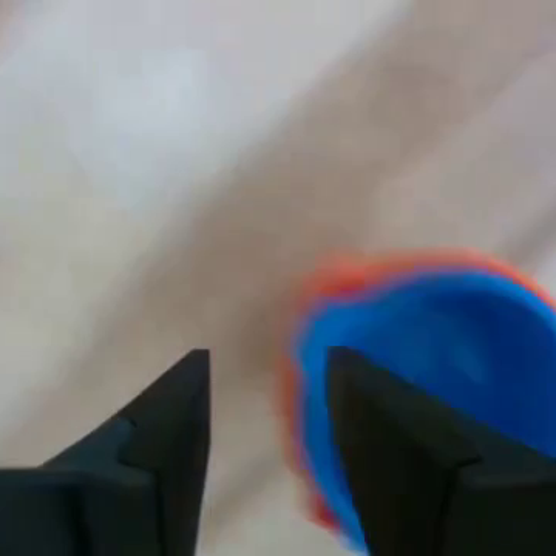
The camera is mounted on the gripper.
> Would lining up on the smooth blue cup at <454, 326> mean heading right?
yep
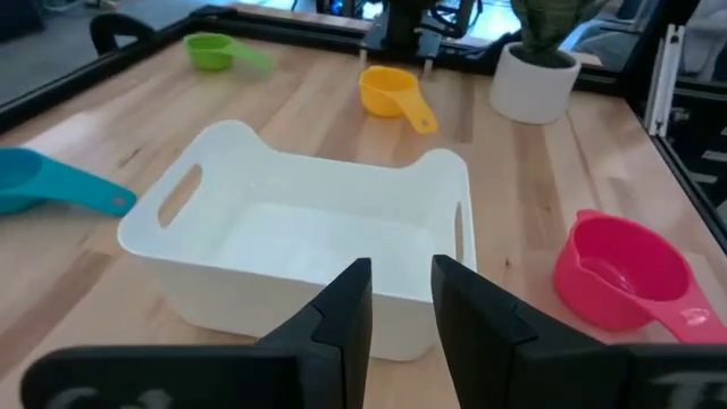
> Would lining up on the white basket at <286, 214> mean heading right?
nope
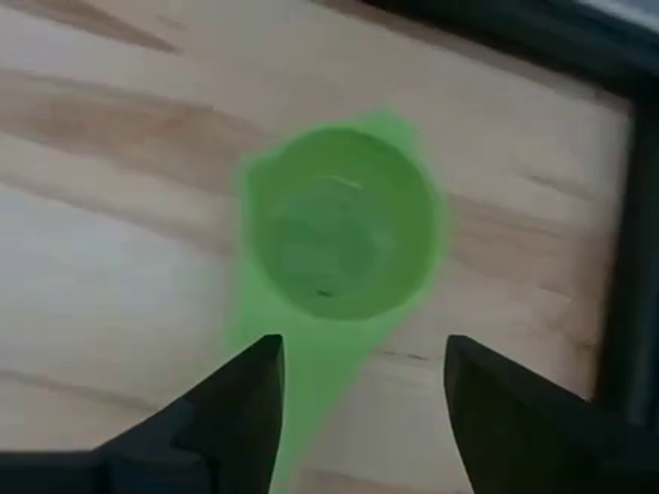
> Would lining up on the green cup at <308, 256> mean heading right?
nope
